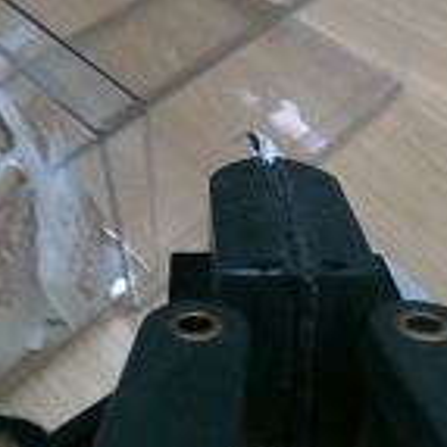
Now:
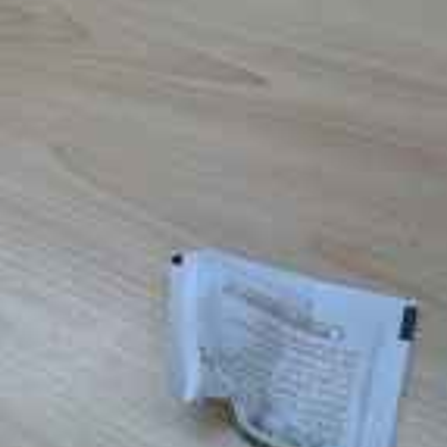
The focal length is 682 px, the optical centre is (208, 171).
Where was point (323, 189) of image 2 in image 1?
out of view
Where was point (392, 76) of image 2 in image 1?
out of view
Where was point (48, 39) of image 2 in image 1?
out of view
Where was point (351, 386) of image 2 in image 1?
out of view
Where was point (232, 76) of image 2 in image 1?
out of view
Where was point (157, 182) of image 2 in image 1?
out of view
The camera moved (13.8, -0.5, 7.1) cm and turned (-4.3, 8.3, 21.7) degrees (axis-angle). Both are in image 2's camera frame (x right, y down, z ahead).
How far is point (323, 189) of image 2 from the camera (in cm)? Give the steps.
Match in image 1: out of view, so can't triangulate
Depth: about 20.9 cm
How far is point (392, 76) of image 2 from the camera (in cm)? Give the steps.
Match in image 1: out of view, so can't triangulate
Depth: about 23.1 cm
